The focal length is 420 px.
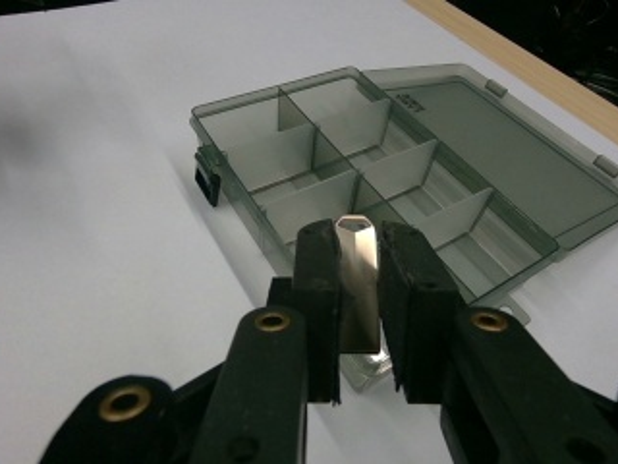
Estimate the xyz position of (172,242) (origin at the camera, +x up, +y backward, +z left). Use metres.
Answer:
(-0.006, -0.254, 0.082)

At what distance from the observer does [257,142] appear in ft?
0.82

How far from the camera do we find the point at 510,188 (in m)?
0.30

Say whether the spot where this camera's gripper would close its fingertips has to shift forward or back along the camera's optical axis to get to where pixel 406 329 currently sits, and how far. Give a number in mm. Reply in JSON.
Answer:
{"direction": "back", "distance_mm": 37}

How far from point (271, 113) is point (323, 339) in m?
0.25

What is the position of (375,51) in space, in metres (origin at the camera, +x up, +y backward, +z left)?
(0.182, -0.419, -0.067)

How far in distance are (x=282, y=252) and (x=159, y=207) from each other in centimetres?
10.6

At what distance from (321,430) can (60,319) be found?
144 mm

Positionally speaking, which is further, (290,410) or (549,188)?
(549,188)

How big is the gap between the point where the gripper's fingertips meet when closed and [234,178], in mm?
140

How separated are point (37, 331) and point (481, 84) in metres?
0.39

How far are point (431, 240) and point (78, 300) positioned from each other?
200 millimetres

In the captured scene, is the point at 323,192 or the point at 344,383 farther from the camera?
the point at 323,192

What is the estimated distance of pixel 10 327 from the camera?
0.21m

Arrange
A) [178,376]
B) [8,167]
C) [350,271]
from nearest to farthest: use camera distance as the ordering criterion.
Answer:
[350,271]
[178,376]
[8,167]

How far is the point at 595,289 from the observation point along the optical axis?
0.25 metres

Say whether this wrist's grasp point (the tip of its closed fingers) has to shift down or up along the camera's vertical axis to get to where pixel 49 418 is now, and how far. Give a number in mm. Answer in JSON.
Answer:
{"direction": "down", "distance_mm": 75}

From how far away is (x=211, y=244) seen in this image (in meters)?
0.26

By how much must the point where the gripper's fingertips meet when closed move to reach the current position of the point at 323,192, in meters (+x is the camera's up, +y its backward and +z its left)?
(0.031, -0.125, 0.004)

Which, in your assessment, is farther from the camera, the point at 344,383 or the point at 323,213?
the point at 323,213

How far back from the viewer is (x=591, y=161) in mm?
320

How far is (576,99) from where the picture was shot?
0.41 meters

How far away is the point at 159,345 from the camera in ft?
0.70

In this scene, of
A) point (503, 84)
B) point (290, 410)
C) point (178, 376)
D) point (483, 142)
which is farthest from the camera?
point (503, 84)

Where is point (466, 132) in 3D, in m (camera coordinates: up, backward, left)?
(0.080, -0.335, -0.127)

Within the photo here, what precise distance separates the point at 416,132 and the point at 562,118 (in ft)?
0.58

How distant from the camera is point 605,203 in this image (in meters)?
0.29
